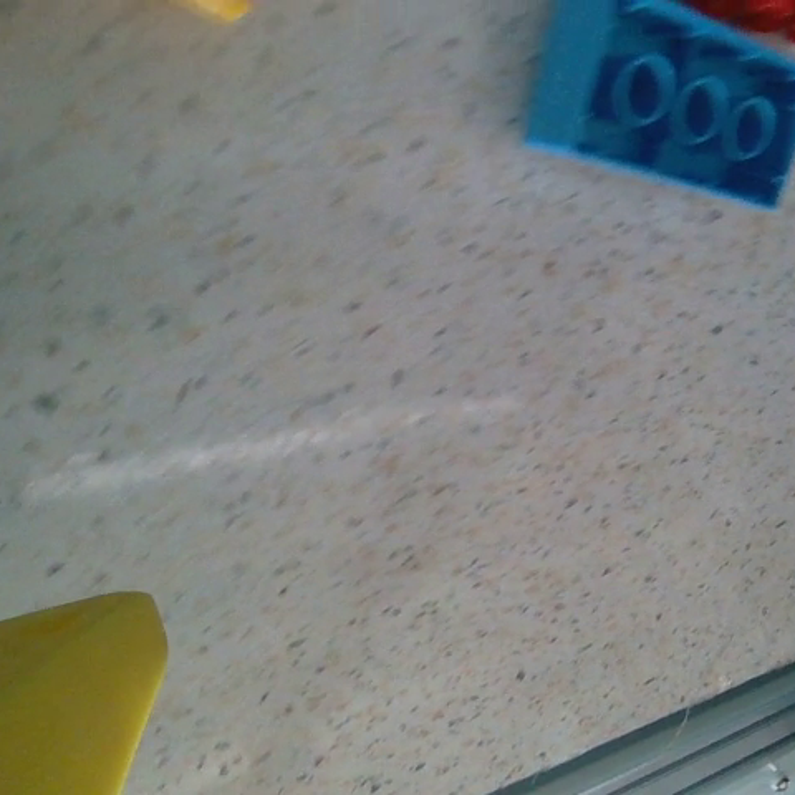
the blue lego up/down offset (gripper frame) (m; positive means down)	-0.07
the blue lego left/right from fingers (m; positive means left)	-0.03
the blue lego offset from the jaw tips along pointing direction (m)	0.08
